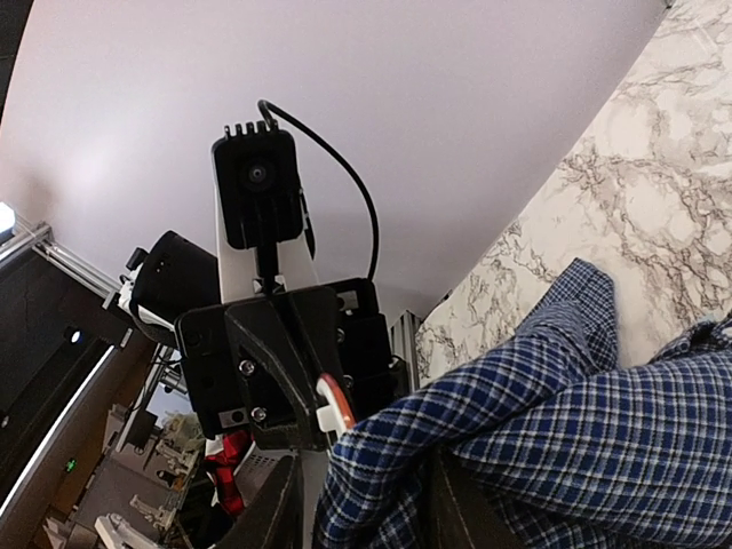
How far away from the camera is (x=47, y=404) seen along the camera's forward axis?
3.40 metres

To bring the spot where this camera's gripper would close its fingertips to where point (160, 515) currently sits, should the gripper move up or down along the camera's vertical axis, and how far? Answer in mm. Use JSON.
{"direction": "down", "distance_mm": 1746}

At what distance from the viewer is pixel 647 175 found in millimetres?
309

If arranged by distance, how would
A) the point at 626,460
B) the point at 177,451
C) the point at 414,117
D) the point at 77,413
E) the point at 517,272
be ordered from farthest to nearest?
the point at 77,413 > the point at 177,451 > the point at 414,117 > the point at 517,272 > the point at 626,460

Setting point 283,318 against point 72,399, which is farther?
point 72,399

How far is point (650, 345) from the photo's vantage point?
0.769 ft

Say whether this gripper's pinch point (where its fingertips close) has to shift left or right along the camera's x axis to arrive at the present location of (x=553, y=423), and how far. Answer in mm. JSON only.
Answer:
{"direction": "right", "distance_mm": 48}

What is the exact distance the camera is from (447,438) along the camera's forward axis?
82 mm

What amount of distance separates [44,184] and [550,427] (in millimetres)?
881

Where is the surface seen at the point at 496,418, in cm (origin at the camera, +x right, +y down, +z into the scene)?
(3.3, 3.4, 8.5)

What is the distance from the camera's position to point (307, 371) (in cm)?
12.1

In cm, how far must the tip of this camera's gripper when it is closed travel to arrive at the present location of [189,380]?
10.8

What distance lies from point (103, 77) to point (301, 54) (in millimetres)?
347

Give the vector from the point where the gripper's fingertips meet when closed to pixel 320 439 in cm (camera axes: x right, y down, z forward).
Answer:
(-1.1, -0.5, 1.0)

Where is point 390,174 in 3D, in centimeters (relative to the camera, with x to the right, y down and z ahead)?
(5.1, -14.6, 57.8)

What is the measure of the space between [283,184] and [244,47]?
1.497 ft

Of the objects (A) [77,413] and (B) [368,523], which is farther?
(A) [77,413]

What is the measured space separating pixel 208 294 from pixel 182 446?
327.3 cm

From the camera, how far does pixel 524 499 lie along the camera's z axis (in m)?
0.08

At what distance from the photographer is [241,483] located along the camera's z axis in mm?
741

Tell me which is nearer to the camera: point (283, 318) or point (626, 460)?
point (626, 460)

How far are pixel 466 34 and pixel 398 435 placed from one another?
561 mm

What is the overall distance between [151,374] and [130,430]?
287.1cm

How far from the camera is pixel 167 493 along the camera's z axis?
274.8 centimetres

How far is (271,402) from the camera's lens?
15.7 cm

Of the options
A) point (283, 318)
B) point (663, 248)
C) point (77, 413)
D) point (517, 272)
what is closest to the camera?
point (283, 318)

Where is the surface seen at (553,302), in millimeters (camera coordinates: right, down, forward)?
(183, 29, 337)
